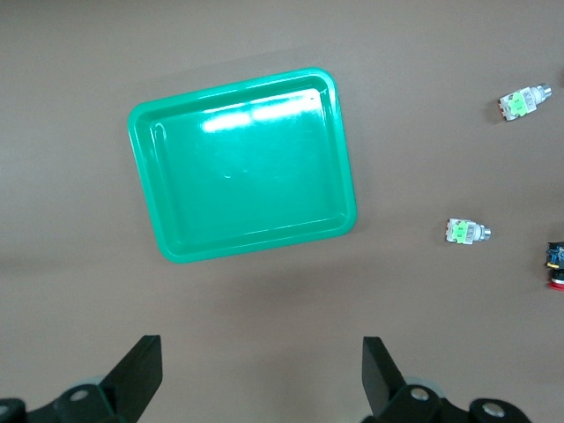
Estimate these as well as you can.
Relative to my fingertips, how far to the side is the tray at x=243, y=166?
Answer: left: 5.9 cm
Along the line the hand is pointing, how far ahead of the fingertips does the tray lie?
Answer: around 41.4 cm
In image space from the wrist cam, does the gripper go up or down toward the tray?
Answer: up
